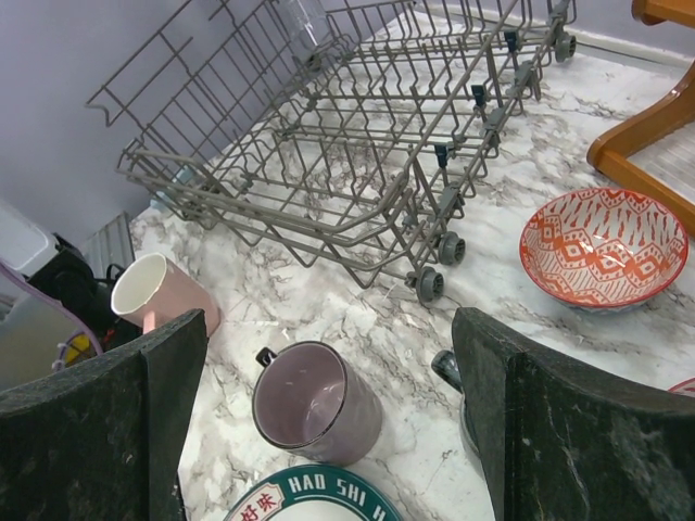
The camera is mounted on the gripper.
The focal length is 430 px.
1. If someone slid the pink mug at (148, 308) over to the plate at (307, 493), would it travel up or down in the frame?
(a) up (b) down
b
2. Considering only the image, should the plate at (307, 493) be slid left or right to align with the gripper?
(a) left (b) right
b
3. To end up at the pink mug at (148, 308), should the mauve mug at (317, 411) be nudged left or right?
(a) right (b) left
b
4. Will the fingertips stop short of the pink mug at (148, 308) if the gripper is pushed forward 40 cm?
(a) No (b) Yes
a
